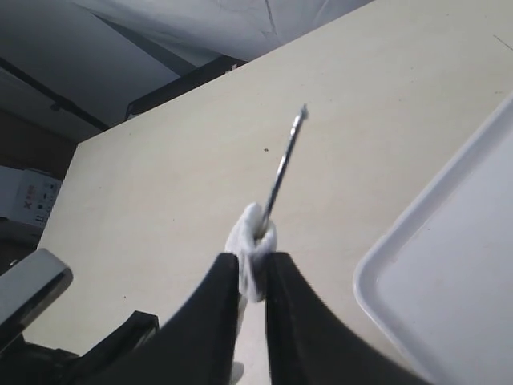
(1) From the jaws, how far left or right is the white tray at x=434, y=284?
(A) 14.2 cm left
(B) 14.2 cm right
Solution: (B) 14.2 cm right
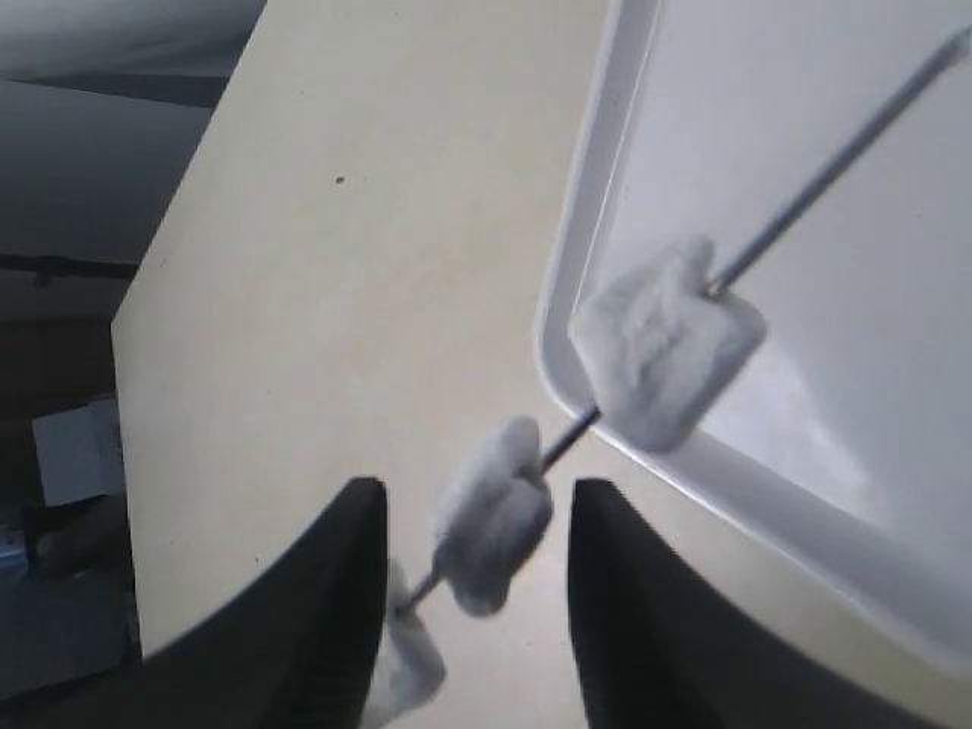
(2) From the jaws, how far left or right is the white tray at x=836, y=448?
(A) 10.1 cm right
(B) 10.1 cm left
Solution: (A) 10.1 cm right
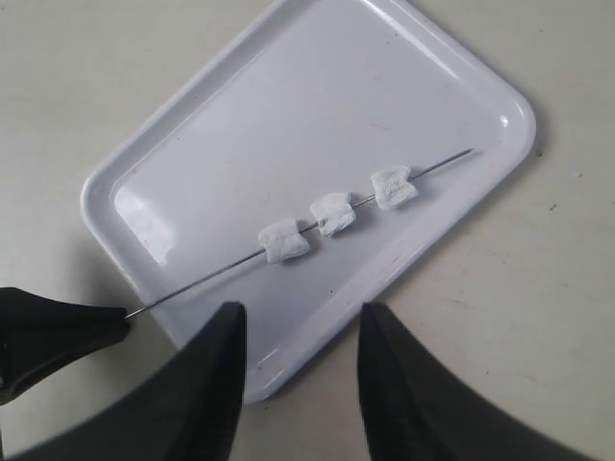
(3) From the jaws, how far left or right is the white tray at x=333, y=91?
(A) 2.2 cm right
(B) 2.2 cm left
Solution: (A) 2.2 cm right
